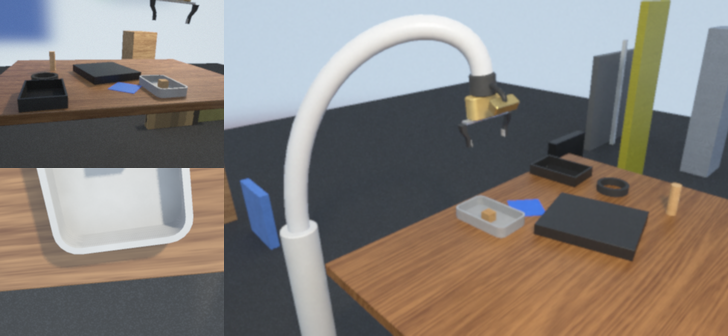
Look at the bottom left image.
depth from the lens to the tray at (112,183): 0.330 meters
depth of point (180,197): 0.334 meters
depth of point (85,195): 0.336 meters
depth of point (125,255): 0.361 meters
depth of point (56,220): 0.318 meters
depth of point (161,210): 0.339 meters
